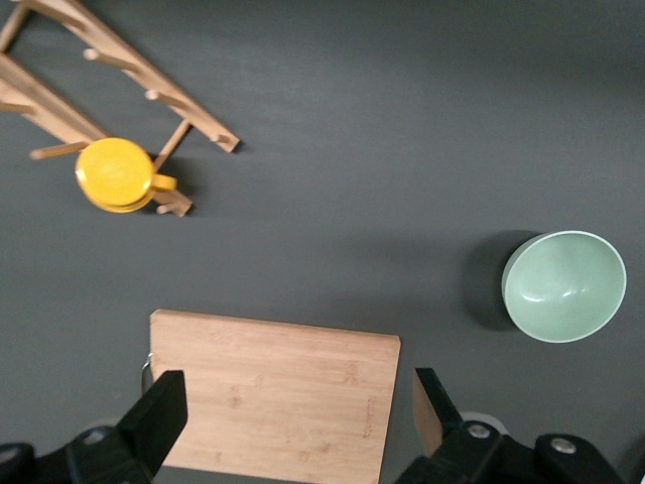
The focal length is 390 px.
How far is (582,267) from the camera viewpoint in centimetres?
46.8

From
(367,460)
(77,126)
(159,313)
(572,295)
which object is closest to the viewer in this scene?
(77,126)

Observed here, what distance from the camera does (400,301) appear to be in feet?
1.681

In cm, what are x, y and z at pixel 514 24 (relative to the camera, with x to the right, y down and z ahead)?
(21.2, -24.9, 43.5)

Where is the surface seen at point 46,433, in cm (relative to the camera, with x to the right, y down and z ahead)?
(-41.8, 28.0, 58.1)

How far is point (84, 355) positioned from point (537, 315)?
24.18 inches

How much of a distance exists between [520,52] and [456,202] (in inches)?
7.14

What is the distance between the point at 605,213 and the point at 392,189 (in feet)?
0.864

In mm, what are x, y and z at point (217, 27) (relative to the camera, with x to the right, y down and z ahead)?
(-125, -252, 447)

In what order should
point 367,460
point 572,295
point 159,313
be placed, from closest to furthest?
point 572,295, point 159,313, point 367,460

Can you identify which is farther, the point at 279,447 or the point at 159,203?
the point at 279,447

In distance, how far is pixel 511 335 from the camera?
1.695 feet

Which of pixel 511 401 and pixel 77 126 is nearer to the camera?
pixel 77 126

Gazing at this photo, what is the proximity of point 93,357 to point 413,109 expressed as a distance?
1.791 feet

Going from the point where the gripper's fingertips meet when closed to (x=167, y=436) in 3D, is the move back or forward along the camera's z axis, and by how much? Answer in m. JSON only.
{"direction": "back", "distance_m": 0.030}

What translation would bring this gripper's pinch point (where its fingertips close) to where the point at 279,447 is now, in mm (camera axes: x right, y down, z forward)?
(-55, 225, 391)

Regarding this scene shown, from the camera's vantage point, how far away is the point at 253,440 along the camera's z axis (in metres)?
0.555

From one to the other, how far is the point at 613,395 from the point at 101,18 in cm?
80.9

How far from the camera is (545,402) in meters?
0.537

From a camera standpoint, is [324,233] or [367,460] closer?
[324,233]

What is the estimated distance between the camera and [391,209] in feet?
1.596

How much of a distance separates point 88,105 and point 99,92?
22 millimetres

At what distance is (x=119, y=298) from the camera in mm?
528

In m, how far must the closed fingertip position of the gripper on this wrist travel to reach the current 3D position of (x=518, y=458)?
0.088

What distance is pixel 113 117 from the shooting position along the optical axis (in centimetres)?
47.5

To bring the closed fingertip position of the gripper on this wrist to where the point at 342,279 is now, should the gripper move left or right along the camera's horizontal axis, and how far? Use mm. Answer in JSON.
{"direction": "right", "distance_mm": 32}

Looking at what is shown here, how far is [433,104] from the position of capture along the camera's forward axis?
457mm
